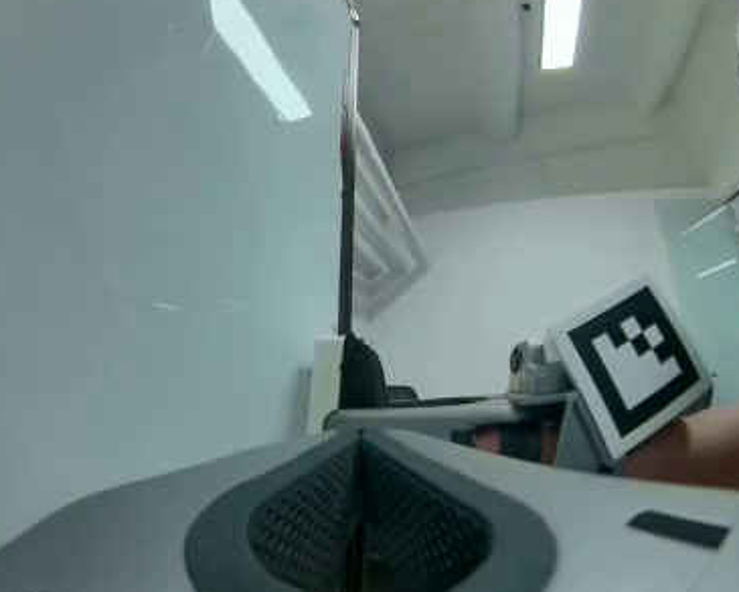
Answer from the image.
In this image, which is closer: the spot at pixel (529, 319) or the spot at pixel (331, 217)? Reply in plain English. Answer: Checking the spot at pixel (529, 319) against the spot at pixel (331, 217), the one with less depth is the spot at pixel (331, 217).
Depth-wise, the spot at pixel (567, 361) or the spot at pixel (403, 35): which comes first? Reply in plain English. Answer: In the comparison between the spot at pixel (567, 361) and the spot at pixel (403, 35), the closer to the camera is the spot at pixel (567, 361).
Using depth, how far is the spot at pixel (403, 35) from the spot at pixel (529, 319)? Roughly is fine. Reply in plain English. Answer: Going straight from the spot at pixel (403, 35) to the spot at pixel (529, 319) covers 227 cm.
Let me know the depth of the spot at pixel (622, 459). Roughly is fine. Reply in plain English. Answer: The depth of the spot at pixel (622, 459) is 10 cm.
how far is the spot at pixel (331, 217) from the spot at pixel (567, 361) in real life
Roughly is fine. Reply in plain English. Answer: Taking depth into account, the spot at pixel (567, 361) and the spot at pixel (331, 217) are 21 cm apart.
